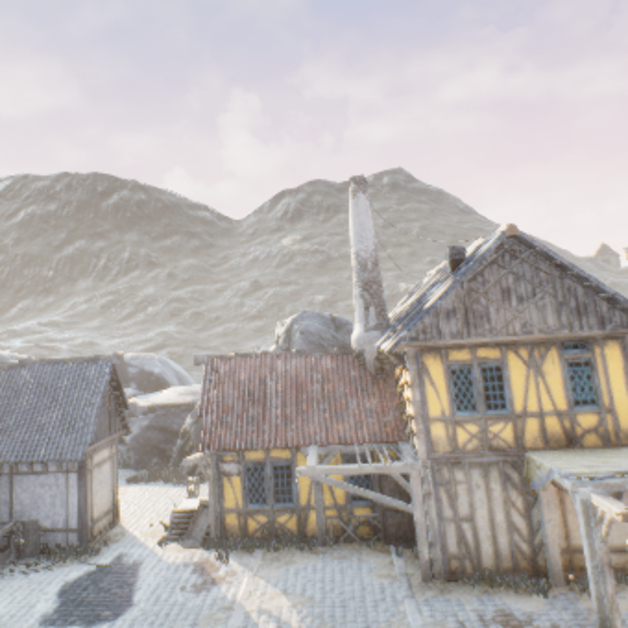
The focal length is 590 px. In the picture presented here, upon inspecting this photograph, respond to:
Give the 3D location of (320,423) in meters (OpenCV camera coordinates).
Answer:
(0.09, 3.46, 20.50)

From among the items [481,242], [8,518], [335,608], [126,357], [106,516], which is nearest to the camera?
[335,608]

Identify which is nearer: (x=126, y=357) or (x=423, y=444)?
(x=423, y=444)

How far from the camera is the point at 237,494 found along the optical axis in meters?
20.3

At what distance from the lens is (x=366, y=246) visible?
2212cm

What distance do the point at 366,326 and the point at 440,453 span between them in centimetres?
595

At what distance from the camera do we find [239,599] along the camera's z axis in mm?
16311

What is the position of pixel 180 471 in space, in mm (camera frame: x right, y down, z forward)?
(-6613, 7412, 29680)

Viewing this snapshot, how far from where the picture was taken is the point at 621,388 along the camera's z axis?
1706 cm

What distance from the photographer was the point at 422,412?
17.2 m

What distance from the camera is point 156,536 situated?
2131cm

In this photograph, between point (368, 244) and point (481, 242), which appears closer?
point (481, 242)

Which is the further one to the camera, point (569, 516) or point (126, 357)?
point (126, 357)

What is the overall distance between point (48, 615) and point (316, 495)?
8.14 metres

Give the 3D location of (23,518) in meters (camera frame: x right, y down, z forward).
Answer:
(-9.76, 6.67, 20.18)

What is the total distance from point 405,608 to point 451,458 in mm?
3714

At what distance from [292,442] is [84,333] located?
64.6 m

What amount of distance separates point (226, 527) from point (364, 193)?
1249cm

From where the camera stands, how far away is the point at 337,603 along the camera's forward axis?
16.0m

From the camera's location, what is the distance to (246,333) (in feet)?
252

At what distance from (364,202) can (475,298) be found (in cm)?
701

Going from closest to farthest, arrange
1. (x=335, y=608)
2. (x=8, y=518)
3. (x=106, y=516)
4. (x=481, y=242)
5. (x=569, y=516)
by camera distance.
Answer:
1. (x=335, y=608)
2. (x=569, y=516)
3. (x=481, y=242)
4. (x=8, y=518)
5. (x=106, y=516)

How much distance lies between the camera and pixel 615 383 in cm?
1706
